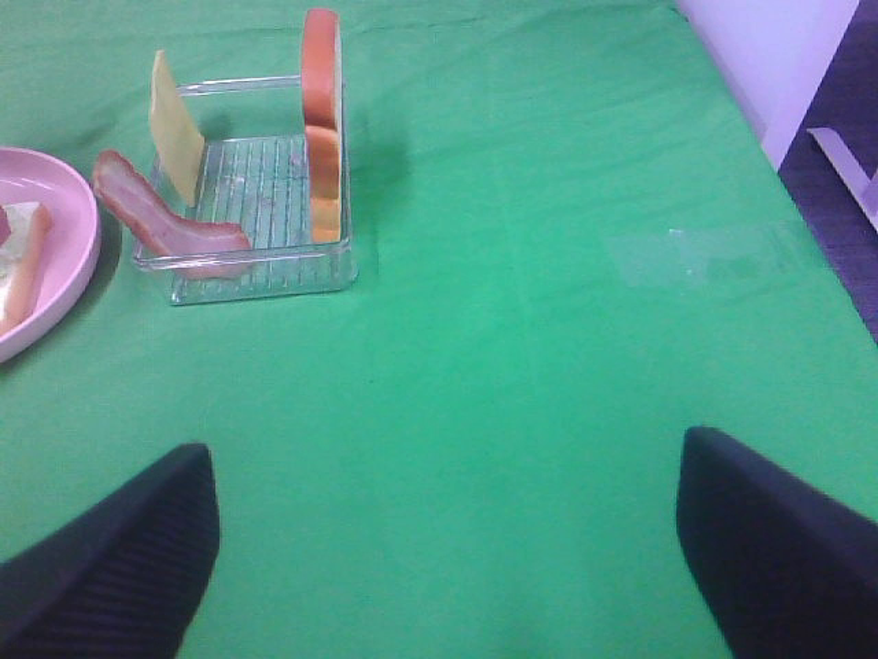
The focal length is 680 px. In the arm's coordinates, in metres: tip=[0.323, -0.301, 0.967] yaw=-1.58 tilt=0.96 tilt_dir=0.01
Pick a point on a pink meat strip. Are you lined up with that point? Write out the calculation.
Pink meat strip: pixel (126, 192)
Where the gripper would land if lowered vertically: below the image
Offset right in the image ≈ -0.187 m
Offset up in the image ≈ 0.250 m
Image right, in the arm's axes = (cos(yaw), sin(yaw)) = (cos(-1.58), sin(-1.58)) = (-0.009, -1.000)
Image up, in the arm's axes = (-sin(yaw), cos(yaw)) = (1.000, -0.009)
Move = offset right × image right + offset up × image up = -0.187 × (-0.009, -1.000) + 0.250 × (1.000, -0.009) = (0.252, 0.185) m
Target = tip + move = (0.323, -0.301) + (0.252, 0.185) = (0.575, -0.116) m
Distance to move = √(0.252² + 0.185²) = 0.313 m
Lined up (within 0.02 m)? 0.313 ≥ 0.02, so no
